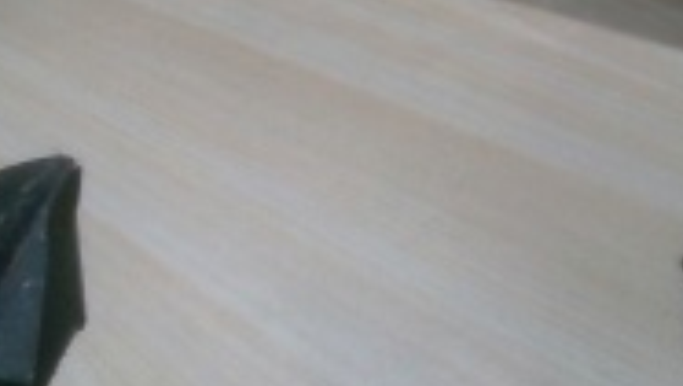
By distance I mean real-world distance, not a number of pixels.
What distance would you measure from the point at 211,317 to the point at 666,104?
0.444 feet

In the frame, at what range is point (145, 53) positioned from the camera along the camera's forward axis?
28.1 centimetres

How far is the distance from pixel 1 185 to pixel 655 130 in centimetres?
17.8

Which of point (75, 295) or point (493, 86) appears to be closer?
point (75, 295)

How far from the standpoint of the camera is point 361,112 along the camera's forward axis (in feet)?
0.789

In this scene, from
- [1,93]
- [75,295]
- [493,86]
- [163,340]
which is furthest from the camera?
[1,93]

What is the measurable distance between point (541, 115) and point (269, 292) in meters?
0.091

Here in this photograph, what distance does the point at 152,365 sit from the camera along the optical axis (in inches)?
7.62

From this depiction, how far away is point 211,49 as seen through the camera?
275mm

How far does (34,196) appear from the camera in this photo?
8.5 centimetres

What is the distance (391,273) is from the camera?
20.0cm

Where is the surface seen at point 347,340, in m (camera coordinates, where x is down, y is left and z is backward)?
(0.034, -0.001, -0.189)

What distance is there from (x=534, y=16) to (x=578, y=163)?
6.6cm

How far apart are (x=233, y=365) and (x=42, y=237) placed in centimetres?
11.2

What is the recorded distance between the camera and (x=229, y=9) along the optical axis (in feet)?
0.948

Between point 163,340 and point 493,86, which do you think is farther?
point 493,86

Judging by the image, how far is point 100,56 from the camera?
28.3 centimetres

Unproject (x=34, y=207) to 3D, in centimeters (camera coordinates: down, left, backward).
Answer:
(0.2, 3.3, -8.4)

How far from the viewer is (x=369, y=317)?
192 millimetres

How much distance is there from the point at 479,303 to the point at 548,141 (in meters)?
0.055

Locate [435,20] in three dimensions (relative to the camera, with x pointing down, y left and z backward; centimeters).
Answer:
(-5.8, -3.1, -26.3)

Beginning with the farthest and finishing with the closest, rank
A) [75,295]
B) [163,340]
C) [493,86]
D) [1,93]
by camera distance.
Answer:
1. [1,93]
2. [493,86]
3. [163,340]
4. [75,295]
